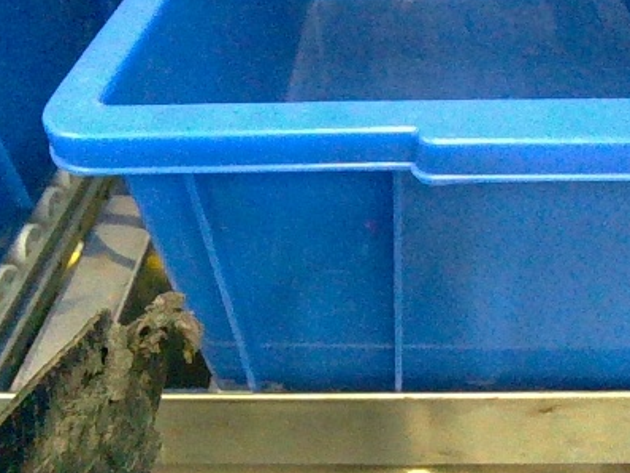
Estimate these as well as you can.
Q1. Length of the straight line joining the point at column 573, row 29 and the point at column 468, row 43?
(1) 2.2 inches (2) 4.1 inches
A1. 2

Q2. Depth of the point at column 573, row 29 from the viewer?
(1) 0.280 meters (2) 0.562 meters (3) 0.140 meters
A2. 2

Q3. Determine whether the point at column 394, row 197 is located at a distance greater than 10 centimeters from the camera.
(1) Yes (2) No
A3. 1

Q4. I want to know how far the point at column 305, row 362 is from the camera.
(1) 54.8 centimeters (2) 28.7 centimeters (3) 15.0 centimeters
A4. 2

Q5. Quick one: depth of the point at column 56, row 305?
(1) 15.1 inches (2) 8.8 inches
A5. 1

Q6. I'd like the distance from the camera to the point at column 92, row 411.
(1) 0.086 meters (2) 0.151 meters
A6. 1

